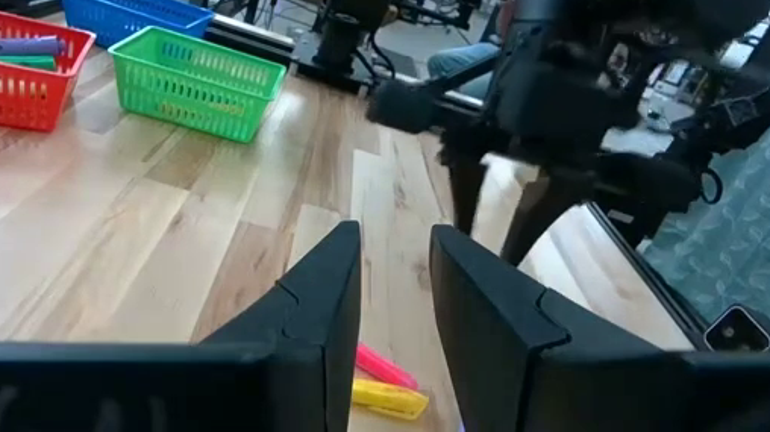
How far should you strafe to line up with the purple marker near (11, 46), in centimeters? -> Left 30.4 centimeters.
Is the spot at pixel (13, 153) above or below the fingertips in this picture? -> Above.
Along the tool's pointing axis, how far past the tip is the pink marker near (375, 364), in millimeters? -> Around 135 millimeters.
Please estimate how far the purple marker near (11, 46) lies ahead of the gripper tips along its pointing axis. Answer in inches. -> Around 12.6 inches.
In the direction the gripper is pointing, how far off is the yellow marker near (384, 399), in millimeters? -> Around 112 millimeters.
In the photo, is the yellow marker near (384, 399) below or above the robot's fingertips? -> Below.
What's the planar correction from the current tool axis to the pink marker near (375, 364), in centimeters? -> Left 0.2 centimeters, then down 15.3 centimeters.
